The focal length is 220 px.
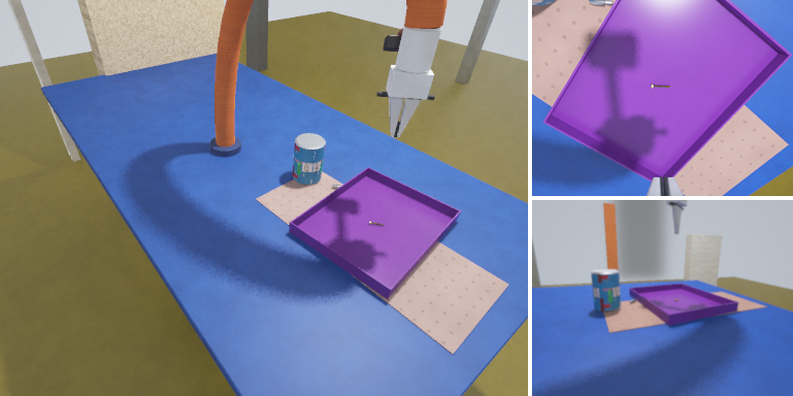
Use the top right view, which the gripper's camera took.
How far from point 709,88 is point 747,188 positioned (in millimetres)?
237

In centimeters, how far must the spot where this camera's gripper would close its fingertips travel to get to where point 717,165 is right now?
30.0

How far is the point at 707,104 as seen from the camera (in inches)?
14.39

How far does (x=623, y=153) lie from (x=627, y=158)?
12mm

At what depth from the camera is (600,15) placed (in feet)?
0.998

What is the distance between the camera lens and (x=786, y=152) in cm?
42.0

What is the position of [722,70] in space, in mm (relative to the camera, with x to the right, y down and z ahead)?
(92, -42, 344)

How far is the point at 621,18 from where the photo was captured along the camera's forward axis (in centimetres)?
30.5

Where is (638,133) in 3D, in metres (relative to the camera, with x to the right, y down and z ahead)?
(-0.042, 0.061, 0.379)

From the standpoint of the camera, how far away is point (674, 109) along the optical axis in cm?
36.5

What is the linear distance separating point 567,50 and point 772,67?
0.994ft

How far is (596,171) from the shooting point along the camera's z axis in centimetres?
41.3

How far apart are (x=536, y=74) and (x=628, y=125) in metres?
0.168

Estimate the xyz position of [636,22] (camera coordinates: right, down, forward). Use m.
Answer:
(-0.037, -0.106, 0.308)

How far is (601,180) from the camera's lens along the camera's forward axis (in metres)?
0.422

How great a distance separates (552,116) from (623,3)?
8.36 inches

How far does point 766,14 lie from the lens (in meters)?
0.321

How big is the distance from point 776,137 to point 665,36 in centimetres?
26.6

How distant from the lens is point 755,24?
11.68 inches
